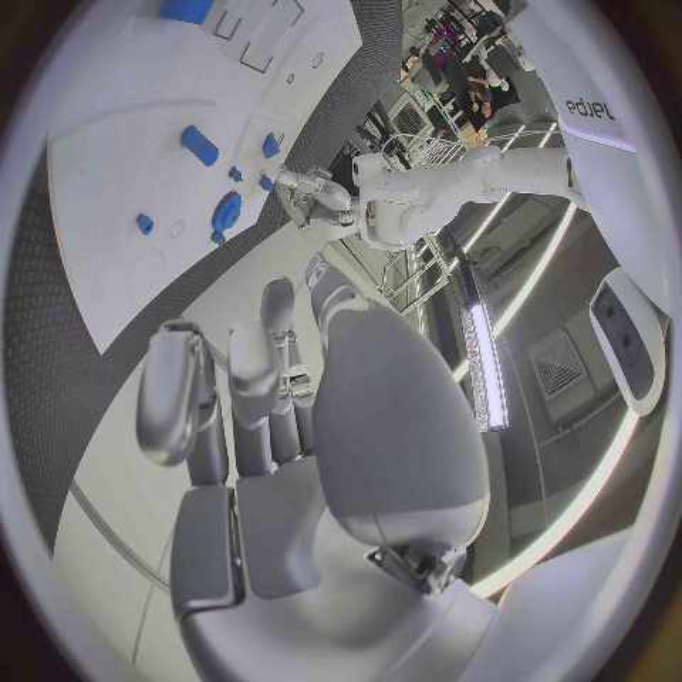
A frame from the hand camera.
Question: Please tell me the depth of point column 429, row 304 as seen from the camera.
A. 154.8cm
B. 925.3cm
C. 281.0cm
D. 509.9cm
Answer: C

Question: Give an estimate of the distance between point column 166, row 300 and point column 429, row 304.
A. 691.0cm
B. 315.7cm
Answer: B

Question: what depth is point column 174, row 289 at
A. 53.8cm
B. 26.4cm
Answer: B

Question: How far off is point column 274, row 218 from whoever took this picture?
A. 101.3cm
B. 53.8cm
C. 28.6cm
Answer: B

